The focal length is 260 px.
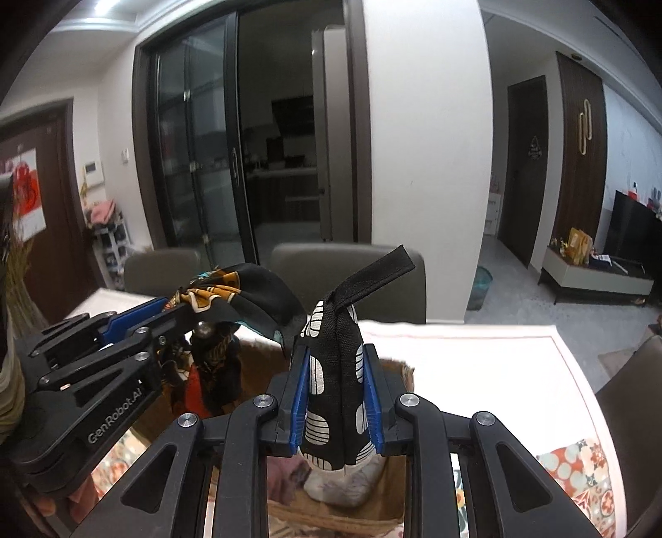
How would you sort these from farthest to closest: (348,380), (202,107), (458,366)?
1. (202,107)
2. (458,366)
3. (348,380)

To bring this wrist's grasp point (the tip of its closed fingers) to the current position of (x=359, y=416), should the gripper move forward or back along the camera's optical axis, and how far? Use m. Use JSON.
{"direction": "back", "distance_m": 0.026}

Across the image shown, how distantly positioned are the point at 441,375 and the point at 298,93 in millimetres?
3395

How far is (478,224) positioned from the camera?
3.604 feet

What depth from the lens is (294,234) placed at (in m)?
2.921

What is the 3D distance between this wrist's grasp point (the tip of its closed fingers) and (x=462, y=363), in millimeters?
345

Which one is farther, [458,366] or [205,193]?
[205,193]

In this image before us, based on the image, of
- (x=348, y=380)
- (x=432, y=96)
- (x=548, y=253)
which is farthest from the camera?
(x=548, y=253)

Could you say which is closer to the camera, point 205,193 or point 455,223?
point 455,223

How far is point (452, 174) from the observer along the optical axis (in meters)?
1.007

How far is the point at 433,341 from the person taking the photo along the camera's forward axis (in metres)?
0.436

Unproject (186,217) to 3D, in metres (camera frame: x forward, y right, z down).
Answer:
(1.503, -1.025, -0.464)

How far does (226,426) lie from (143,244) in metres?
2.058

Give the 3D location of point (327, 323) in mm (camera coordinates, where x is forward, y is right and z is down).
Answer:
(101, -3, 15)

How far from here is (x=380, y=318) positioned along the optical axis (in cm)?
54.5

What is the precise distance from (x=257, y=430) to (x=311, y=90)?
3451mm

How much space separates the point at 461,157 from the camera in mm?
958

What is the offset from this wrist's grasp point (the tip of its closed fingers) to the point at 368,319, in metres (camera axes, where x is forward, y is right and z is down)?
(0.420, 0.072, 0.038)

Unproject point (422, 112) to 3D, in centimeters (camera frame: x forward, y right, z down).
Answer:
(88.9, 38.6, -76.1)

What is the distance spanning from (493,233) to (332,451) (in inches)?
141.98

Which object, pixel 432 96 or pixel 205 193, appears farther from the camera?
pixel 205 193

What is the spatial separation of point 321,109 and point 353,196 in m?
0.537

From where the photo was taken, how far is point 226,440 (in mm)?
57

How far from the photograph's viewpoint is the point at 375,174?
3.563ft

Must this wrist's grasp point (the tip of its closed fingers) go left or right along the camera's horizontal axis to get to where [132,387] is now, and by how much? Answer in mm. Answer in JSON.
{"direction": "left", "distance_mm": 82}

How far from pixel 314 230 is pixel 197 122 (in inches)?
77.24

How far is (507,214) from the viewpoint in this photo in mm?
2572
